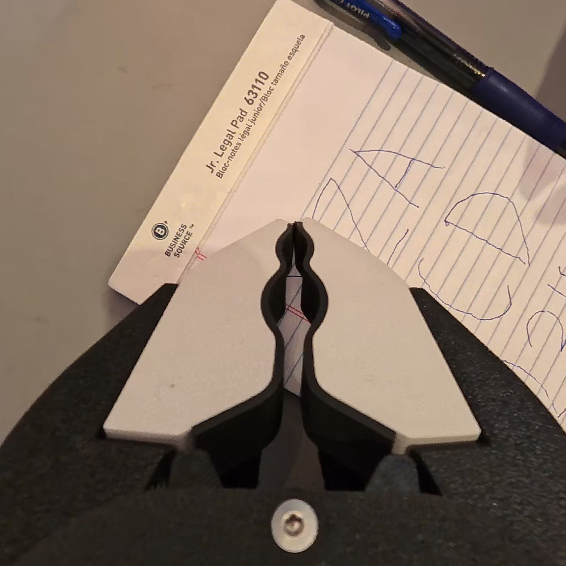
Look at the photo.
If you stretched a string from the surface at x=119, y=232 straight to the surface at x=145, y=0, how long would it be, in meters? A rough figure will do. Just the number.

0.09

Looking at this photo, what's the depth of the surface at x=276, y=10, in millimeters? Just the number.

140

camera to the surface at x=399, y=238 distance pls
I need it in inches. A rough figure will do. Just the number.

6

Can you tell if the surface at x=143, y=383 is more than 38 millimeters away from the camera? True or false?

true

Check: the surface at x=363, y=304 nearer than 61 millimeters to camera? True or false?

false

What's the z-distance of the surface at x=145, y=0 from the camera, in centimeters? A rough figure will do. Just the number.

14

